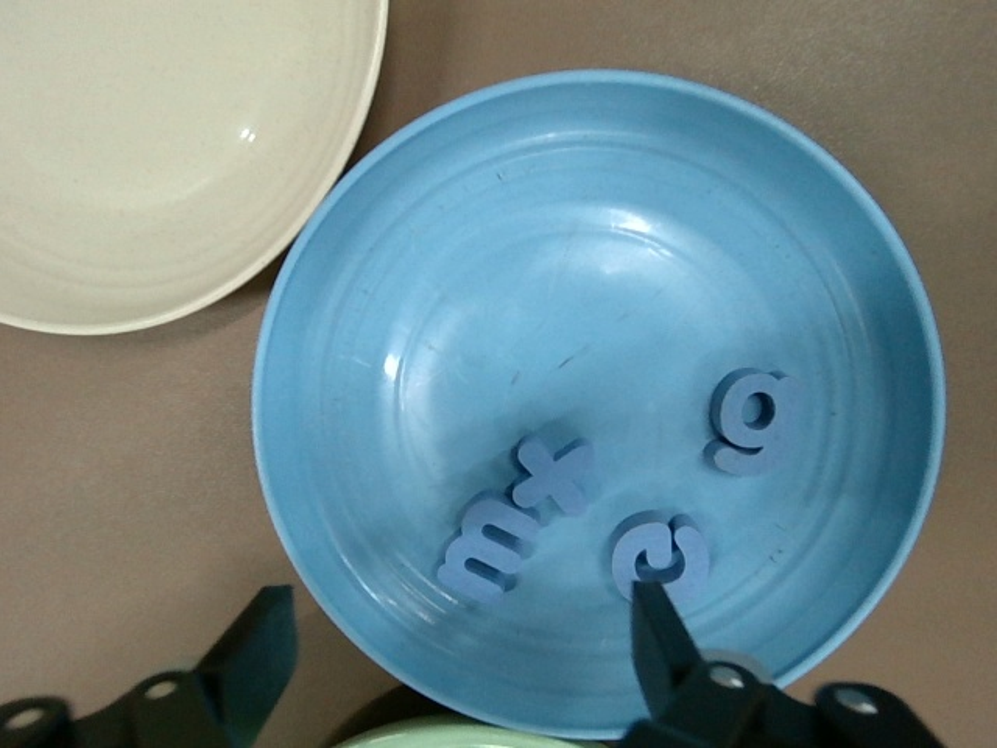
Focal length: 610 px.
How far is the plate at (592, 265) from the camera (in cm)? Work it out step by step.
Physical size ≈ 19.9 cm
Opposite edges: (267, 501), (926, 296)
Size in the image = √((926 - 267)² + (501 - 296)²) = 690 px
Distance = focal length · physical size / size in the image = 610 · 19.9 / 690 = 17.6 cm
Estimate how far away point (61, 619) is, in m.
0.236
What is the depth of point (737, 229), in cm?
18.0
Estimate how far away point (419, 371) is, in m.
0.202
